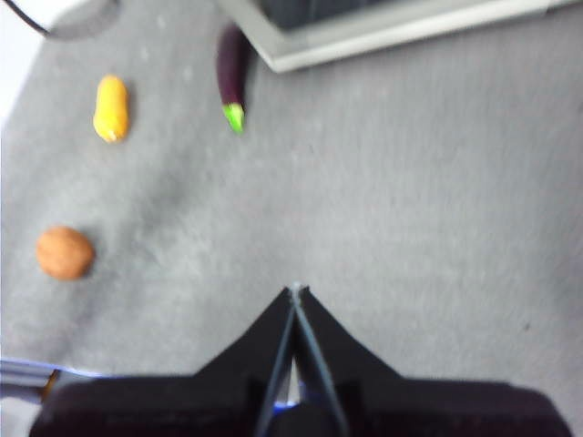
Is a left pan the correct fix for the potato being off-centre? yes
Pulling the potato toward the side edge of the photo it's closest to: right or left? left
